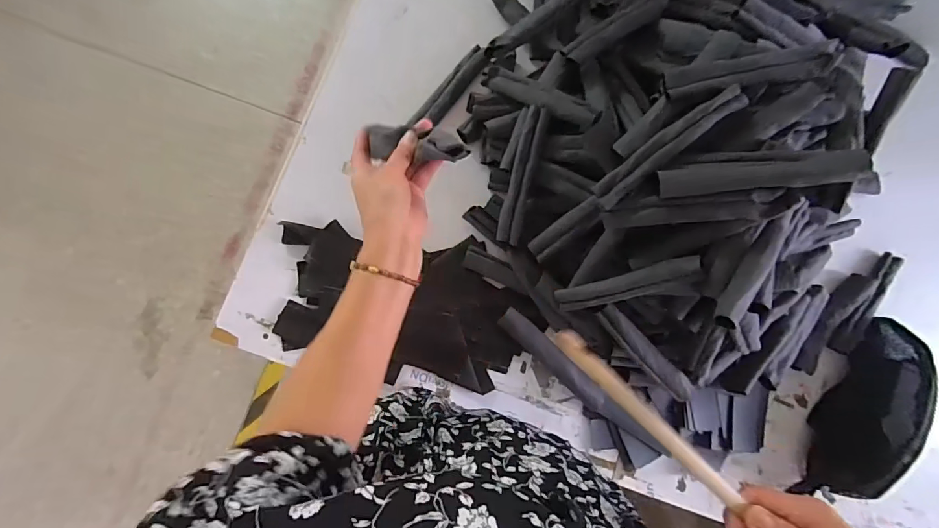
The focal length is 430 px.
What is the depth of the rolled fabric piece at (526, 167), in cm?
60.4
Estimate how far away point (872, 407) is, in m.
0.600
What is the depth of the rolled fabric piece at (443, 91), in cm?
65.8
